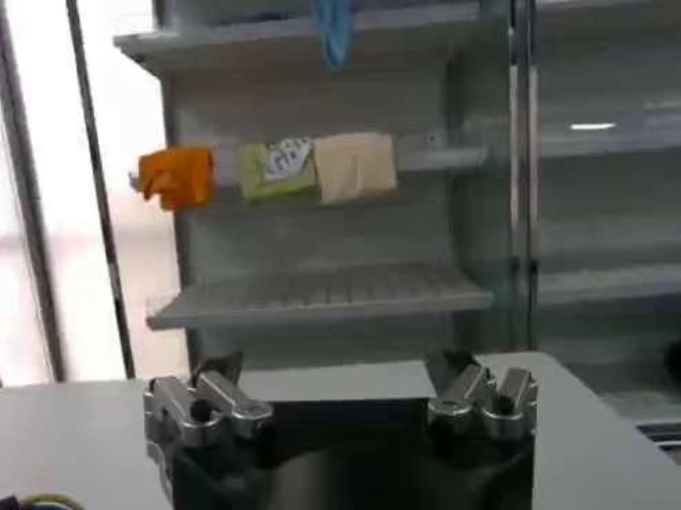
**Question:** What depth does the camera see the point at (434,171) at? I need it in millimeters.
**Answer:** 1166 millimeters

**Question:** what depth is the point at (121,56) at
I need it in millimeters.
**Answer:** 1649 millimeters

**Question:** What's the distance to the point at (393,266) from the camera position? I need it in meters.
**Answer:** 1.516 meters

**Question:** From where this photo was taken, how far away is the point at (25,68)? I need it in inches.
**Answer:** 66.8 inches

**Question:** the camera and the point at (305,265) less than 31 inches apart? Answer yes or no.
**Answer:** no

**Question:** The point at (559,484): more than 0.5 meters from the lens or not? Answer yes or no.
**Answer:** no

